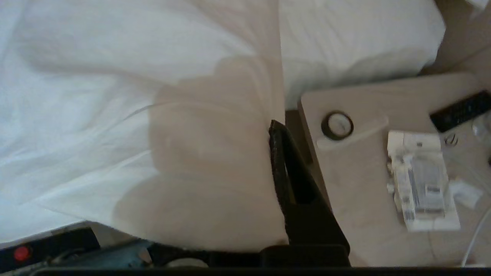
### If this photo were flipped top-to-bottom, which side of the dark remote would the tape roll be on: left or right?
left

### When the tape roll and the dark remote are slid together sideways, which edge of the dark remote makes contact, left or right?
left

